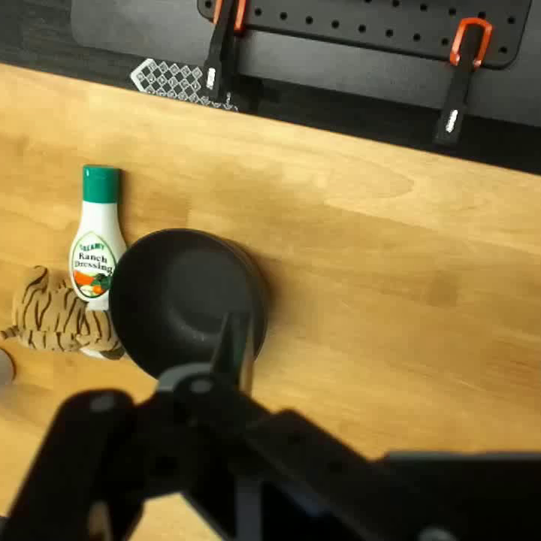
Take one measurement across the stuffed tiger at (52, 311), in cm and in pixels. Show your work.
Physical size ~ 11.0 cm
Edge pixels: (13, 299), (114, 331)
Size in the image = sqrt((114 - 13)**2 + (331 - 299)**2) = 106 px
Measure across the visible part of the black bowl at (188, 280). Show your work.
Physical size ~ 16.8 cm
Edge pixels: (110, 314), (263, 280)
Size in the image = sqrt((263 - 110)**2 + (314 - 280)**2) = 157 px
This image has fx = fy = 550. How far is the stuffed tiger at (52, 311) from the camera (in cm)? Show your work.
Depth = focal length * physical size / size in the image = 550 * 11.0 / 106 = 57.1 cm
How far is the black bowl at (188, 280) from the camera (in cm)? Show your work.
Depth = focal length * physical size / size in the image = 550 * 16.8 / 157 = 58.9 cm
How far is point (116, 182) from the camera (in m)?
0.594
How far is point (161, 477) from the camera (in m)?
0.114
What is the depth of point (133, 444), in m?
0.107
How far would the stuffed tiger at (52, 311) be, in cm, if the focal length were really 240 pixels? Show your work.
Depth = focal length * physical size / size in the image = 240 * 11.0 / 106 = 24.9 cm
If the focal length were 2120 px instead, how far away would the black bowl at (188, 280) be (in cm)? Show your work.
Depth = focal length * physical size / size in the image = 2120 * 16.8 / 157 = 226.9 cm
